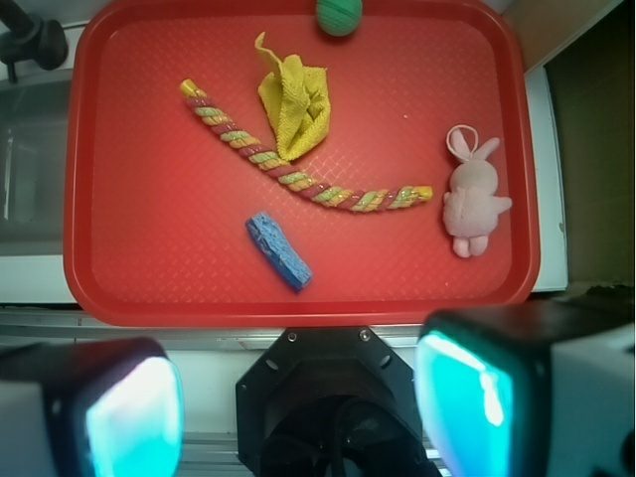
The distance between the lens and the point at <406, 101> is 11.5in.
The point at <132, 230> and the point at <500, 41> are 15.0in apart.
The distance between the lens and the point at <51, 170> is 11.2in.
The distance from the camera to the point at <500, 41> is 11.4in.
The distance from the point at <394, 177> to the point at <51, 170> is 12.2in.
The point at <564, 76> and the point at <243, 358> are 15.5in apart.
